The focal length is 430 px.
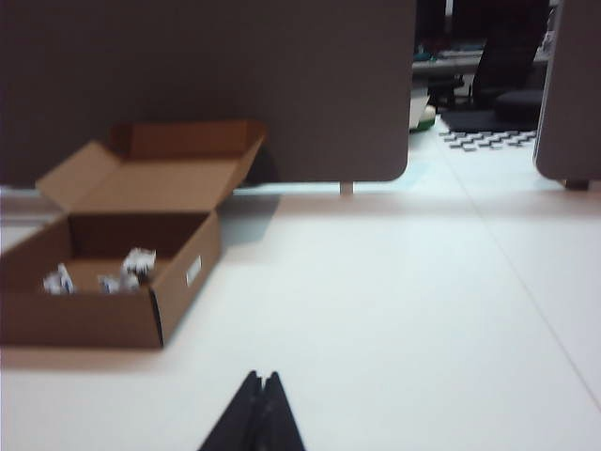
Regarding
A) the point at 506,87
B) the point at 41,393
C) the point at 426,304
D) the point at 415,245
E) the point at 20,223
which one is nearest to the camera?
the point at 41,393

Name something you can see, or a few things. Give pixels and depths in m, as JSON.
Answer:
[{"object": "paper box", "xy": [113, 282], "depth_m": 0.459}]

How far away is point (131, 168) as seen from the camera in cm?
67.1

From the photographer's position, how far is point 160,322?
38.4cm

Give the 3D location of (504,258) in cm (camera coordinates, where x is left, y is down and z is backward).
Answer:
(-23.8, 4.1, -51.3)

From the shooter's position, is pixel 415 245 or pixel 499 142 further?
pixel 499 142

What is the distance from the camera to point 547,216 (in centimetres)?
61.5

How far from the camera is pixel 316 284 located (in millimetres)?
483

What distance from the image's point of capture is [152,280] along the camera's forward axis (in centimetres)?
50.6

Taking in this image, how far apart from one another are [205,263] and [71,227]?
8.10 inches

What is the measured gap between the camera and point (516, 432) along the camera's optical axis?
0.964 ft

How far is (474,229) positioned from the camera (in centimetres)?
58.9

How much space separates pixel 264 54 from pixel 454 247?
408 mm

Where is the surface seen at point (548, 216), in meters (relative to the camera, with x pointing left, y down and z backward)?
(-0.348, -0.011, -0.615)

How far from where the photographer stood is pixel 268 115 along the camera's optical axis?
2.320 feet

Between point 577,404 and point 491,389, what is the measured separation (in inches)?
2.32

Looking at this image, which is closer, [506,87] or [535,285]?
[535,285]

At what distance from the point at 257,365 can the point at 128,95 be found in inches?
21.96
